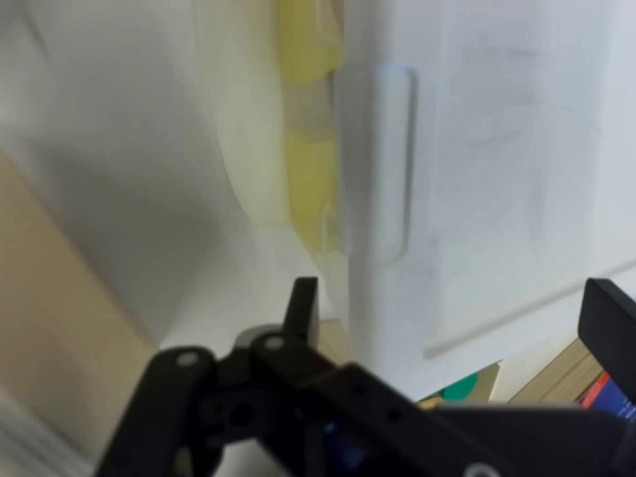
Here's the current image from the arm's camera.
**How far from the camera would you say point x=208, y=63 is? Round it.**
It's about 23 centimetres away.

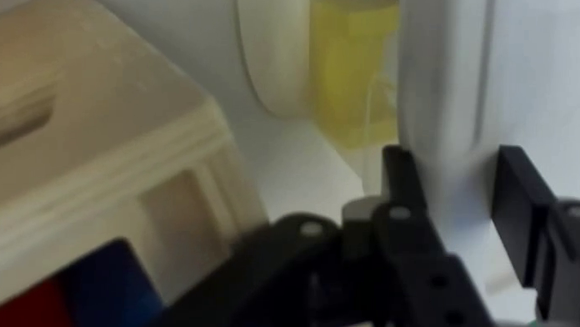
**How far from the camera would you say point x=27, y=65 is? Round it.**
It's about 16 centimetres away.

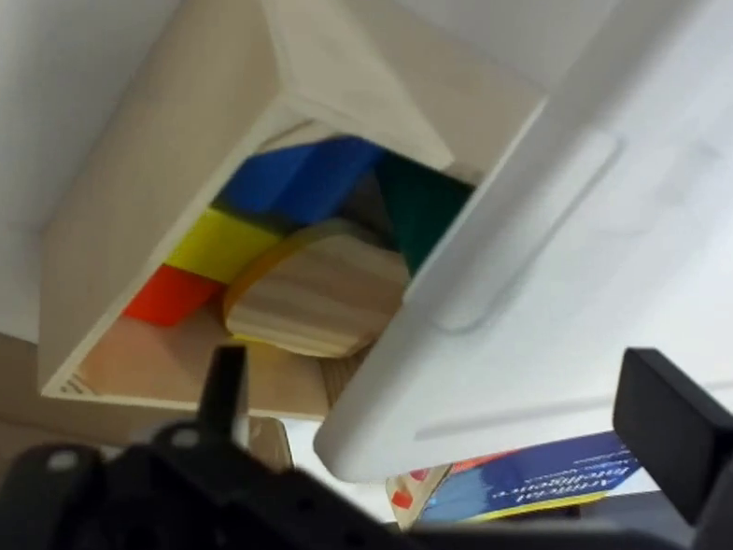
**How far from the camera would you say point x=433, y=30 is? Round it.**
It's about 19 centimetres away.

